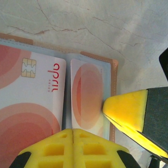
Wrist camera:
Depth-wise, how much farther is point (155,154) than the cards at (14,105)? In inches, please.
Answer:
2.2 inches.
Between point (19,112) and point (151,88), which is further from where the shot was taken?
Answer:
Point (151,88).
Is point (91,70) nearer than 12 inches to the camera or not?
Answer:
Yes.
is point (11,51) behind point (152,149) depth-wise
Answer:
No.
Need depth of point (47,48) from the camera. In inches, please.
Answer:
4.0 inches.
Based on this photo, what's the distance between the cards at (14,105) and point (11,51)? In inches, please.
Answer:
1.2 inches.
